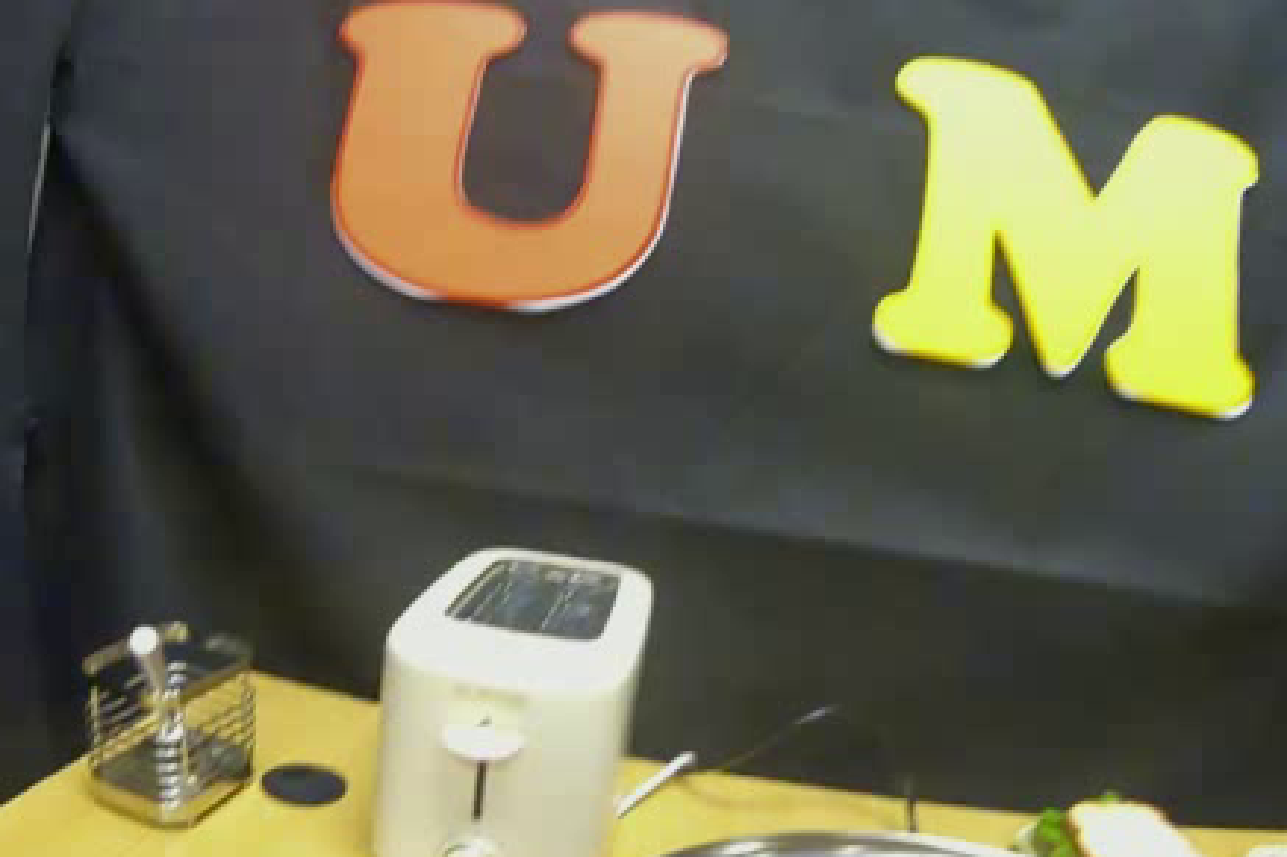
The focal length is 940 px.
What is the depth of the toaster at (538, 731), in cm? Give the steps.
Real size ≈ 12.1 cm
Opposite edges: (381, 704), (625, 746)
Apparent size = √((625 − 381)² + (746 − 704)²) = 248 px
Depth = focal length × real size ÷ apparent size = 940 × 12.1 ÷ 248 = 45.9 cm
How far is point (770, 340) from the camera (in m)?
0.69
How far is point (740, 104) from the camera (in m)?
0.65
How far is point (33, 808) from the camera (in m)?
0.51
